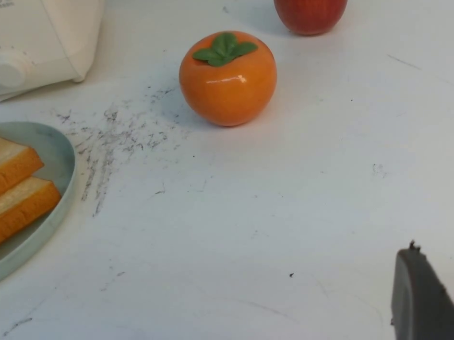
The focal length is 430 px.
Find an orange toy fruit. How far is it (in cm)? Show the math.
Position in the image: (229, 67)
Edge pixels: (202, 116), (254, 37)
Span in pixels = sqrt((254 - 202)^2 + (116 - 37)^2) = 95 px
Physical span ≈ 8.1 cm
Distance = focal length * physical span / span in pixels = 430 * 8.1 / 95 = 36.7 cm
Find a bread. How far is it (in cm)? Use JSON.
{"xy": [11, 212], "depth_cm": 28.6}
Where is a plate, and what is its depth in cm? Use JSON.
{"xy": [30, 134], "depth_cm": 38.9}
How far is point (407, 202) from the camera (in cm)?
29.3
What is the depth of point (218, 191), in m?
0.33
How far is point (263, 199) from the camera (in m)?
0.31
